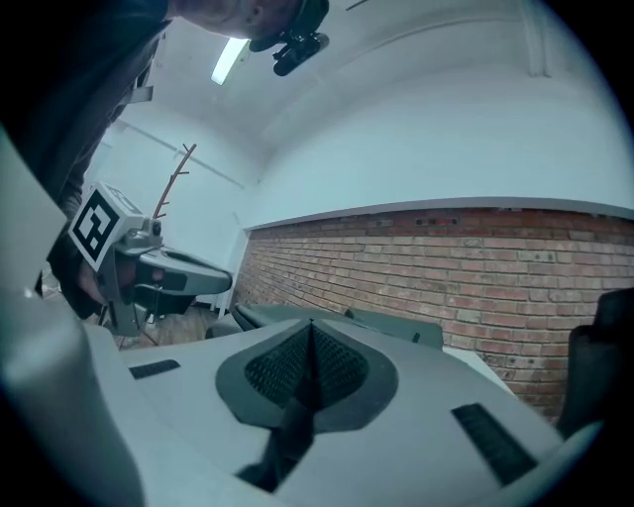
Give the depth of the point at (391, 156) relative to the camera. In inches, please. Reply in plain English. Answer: The range from the camera to the point at (391, 156) is 32.5 inches.
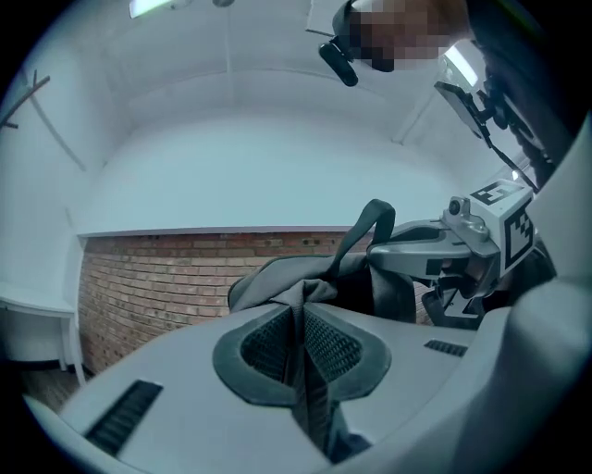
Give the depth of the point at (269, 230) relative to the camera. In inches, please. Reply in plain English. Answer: The range from the camera to the point at (269, 230) is 31.5 inches.
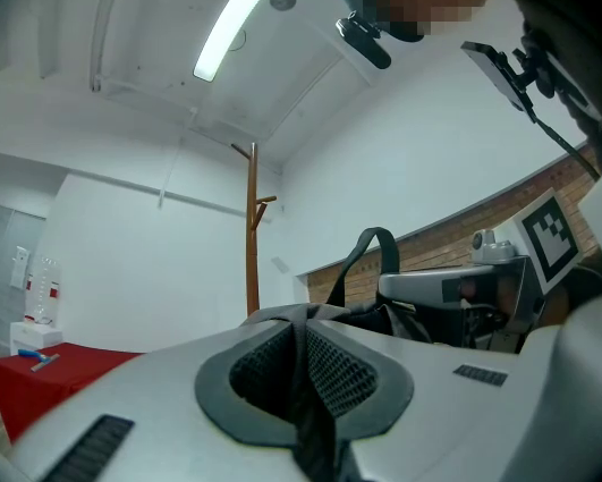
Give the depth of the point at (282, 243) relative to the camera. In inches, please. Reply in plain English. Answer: The range from the camera to the point at (282, 243) is 81.1 inches.
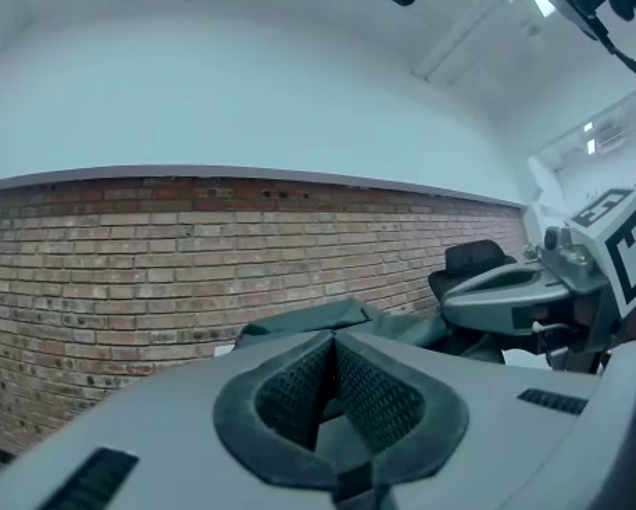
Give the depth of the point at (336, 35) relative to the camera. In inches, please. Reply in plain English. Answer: The range from the camera to the point at (336, 35) is 47.7 inches.
